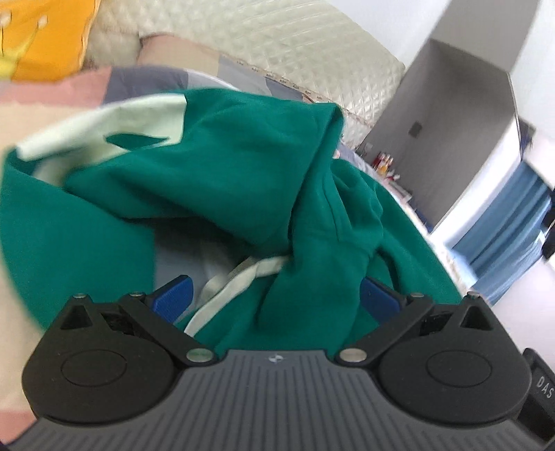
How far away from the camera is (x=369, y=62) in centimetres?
84.3

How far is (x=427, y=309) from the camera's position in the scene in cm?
7.7

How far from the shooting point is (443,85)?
1047mm

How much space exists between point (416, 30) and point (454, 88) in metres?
0.437

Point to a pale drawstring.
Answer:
(236, 281)

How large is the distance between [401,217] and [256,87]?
511 millimetres

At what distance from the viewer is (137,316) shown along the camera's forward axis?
0.074 metres

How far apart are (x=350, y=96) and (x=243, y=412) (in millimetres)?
1050

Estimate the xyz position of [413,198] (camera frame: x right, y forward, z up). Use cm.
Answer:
(76.5, 130.7, 10.7)

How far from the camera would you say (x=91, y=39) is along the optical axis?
17.38 inches

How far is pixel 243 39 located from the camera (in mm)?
643

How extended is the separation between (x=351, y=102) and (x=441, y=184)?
713 mm

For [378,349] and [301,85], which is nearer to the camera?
[378,349]

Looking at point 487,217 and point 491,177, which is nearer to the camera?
point 491,177

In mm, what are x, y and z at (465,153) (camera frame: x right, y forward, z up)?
(1000, 1082, 341)

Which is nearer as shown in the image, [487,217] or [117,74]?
[117,74]

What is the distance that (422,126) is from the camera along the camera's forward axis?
122.0cm

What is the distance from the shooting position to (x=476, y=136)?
3.356ft
